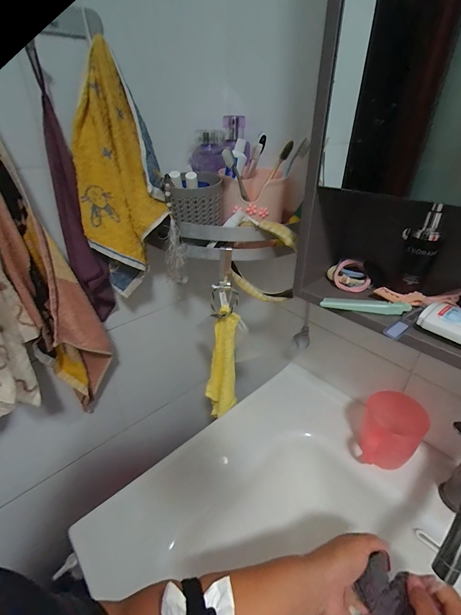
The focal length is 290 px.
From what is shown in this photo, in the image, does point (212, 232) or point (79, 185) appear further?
point (212, 232)

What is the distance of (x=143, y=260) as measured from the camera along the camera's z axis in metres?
0.485

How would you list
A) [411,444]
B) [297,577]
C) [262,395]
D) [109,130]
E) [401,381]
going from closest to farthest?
[297,577]
[109,130]
[411,444]
[401,381]
[262,395]

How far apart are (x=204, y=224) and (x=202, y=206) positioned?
0.103ft

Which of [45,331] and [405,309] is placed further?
[45,331]

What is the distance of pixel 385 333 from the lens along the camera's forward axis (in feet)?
1.098

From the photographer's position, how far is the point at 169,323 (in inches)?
27.98

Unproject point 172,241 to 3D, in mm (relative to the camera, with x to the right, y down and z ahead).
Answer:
(-93, -107, 475)

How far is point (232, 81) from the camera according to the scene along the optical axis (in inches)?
21.50

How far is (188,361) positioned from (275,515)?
42.4 centimetres

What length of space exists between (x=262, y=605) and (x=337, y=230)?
1.555ft

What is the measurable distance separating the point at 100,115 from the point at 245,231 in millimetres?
248

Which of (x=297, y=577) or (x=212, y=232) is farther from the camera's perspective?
(x=212, y=232)

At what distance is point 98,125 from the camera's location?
389mm

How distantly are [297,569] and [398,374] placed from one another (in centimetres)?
33.5

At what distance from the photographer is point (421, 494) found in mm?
463

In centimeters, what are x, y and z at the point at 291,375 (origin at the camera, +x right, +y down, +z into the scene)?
(14.1, 15.6, 67.2)

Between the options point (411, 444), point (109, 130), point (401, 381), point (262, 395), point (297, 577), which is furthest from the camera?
point (262, 395)

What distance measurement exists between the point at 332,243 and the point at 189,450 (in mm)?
421

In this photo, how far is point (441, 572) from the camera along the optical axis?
322 millimetres

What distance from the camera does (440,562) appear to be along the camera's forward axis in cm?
32.5

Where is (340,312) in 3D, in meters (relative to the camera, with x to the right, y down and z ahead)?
(0.146, 0.006, 0.388)

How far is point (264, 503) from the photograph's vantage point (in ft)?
1.595
